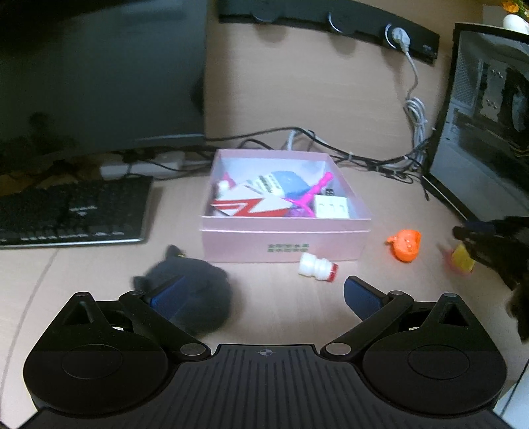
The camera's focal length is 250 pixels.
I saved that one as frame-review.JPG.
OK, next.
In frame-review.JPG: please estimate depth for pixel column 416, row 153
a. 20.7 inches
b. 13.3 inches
a

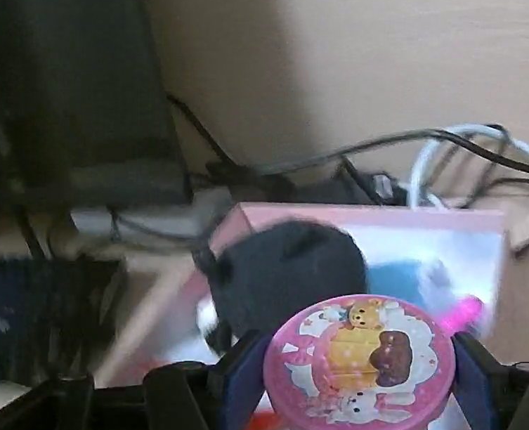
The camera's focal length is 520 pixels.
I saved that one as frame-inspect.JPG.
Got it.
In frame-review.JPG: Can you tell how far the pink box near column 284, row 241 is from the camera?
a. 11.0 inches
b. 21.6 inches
a

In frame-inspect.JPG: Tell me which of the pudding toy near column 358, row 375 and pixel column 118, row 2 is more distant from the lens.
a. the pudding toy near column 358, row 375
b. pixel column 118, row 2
b

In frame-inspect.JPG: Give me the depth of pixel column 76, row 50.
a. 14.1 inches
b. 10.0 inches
a

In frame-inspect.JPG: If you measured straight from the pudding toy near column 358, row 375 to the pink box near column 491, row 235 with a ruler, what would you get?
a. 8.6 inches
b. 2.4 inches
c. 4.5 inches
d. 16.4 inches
a

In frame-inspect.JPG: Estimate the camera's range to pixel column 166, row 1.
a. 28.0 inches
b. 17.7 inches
b

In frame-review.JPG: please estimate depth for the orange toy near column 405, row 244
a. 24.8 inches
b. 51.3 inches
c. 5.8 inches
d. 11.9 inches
d

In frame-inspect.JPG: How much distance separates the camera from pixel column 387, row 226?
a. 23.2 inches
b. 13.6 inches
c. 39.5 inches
b

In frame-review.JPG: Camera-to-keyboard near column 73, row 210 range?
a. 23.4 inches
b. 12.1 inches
b

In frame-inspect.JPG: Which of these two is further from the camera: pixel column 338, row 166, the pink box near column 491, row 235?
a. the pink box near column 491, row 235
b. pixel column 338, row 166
b

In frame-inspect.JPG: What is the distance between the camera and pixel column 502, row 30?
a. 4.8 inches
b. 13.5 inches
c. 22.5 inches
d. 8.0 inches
b

